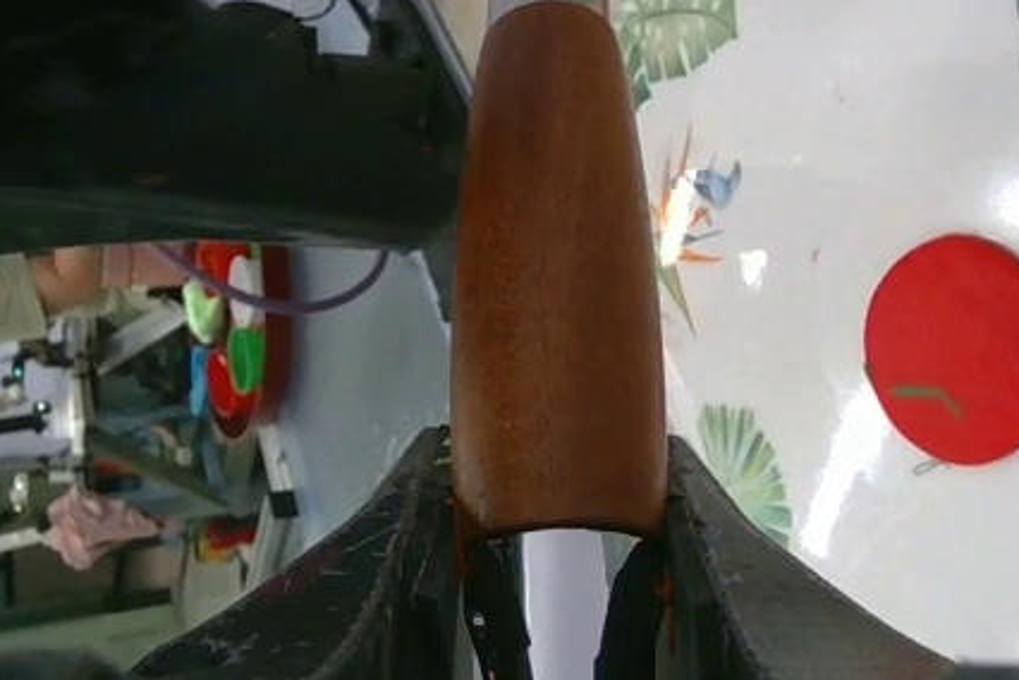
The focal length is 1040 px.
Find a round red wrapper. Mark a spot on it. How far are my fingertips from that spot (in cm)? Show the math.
Where the fingertips would meet: at (564, 454), depth ≈ 14.9 cm
Round red wrapper: at (967, 353), depth ≈ 28.4 cm
Forward = object depth − fingertip depth = 28.4 − 14.9 = 13.5 cm
Right of the fingertips ≈ 10.7 cm
Down from the fingertips ≈ -0.9 cm
Distance = √(forward² + right² + down²) = √(13.5² + 10.7² + (-0.9)²) = 17.2 cm
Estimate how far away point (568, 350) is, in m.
0.114
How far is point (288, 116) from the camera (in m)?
0.182
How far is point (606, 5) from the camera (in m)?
0.149
